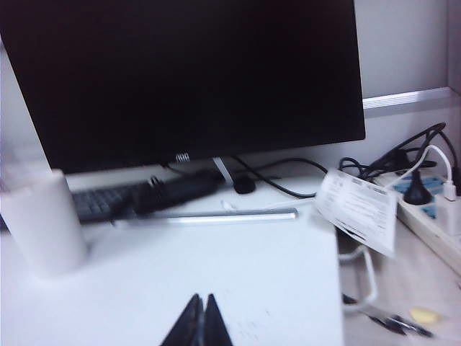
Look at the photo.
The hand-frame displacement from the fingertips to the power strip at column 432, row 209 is 26.4 cm right, 18.7 cm down and 28.8 cm forward.
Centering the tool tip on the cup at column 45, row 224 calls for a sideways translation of 23.0 cm left.
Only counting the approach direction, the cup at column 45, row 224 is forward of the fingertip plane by 24.7 cm.
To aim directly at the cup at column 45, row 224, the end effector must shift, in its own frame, down.
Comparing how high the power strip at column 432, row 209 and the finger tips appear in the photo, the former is higher.
